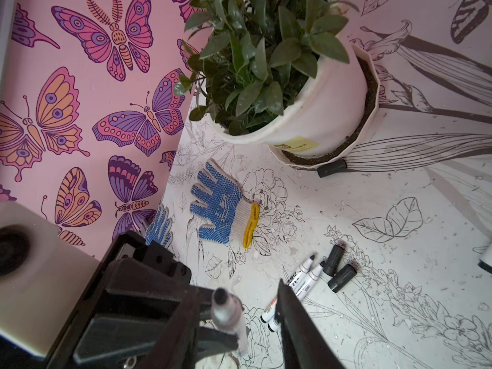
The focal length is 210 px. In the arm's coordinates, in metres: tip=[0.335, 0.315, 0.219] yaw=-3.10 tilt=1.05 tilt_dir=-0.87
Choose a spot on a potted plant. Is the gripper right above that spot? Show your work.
Potted plant: at (291, 45)
Going straight down, the gripper lands at: (369, 266)
Error right in the image ≈ 0.026 m (as if seen from straight overhead; perspective puts the point's pixel left of the landing spot)
Error up in the image ≈ 0.134 m
Image right, in the arm's axes = (cos(yaw), sin(yaw)) = (cos(-3.10), sin(-3.10)) = (-0.999, -0.042)
Image up, in the arm's axes = (-sin(yaw), cos(yaw)) = (0.042, -0.999)
Move = error right × image right + error up × image up = 0.026 × (-0.999, -0.042) + 0.134 × (0.042, -0.999) = (-0.020, -0.135) m
Target = tip + move = (0.335, 0.315) + (-0.020, -0.135) = (0.315, 0.180) m
Length of the move = √((-0.020)² + (-0.135)²) = 0.136 m
Lined up (within 0.02 m)? 0.136 ≥ 0.02, so no
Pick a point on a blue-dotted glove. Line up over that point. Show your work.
Blue-dotted glove: at (221, 205)
Going straight down, the gripper lands at: (369, 266)
Error right in the image ≈ -0.246 m
Error up in the image ≈ 0.093 m
Image right, in the arm's axes = (cos(yaw), sin(yaw)) = (cos(-3.10), sin(-3.10)) = (-0.999, -0.042)
Image up, in the arm's axes = (-sin(yaw), cos(yaw)) = (0.042, -0.999)
Move = error right × image right + error up × image up = -0.246 × (-0.999, -0.042) + 0.093 × (0.042, -0.999) = (0.250, -0.083) m
Target = tip + move = (0.335, 0.315) + (0.250, -0.083) = (0.585, 0.232) m
Length of the move = √(0.250² + (-0.083)²) = 0.263 m
Lined up before the move (within 0.02 m)? 0.263 ≥ 0.02, so no
